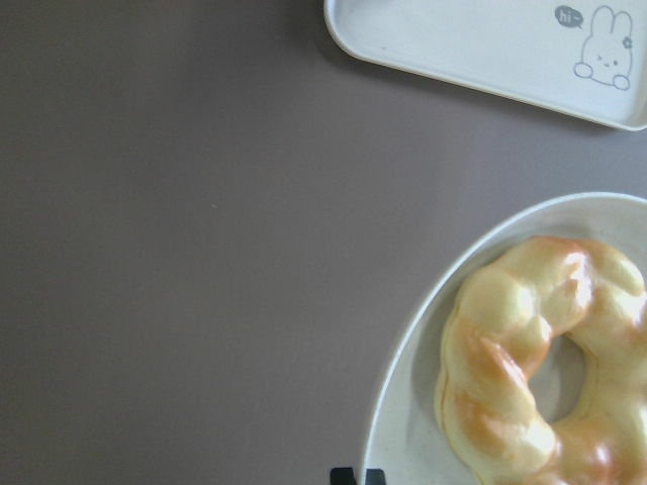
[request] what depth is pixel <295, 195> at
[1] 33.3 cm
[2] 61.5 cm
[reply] [1]
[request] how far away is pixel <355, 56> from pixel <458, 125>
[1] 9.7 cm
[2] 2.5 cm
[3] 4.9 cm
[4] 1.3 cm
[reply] [1]
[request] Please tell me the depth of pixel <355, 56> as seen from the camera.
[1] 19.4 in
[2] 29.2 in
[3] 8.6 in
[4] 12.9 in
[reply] [4]
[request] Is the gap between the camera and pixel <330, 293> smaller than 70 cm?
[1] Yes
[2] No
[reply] [1]
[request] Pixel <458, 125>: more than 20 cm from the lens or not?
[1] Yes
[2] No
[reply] [1]
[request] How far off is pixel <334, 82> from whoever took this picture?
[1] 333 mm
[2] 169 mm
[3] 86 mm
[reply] [1]
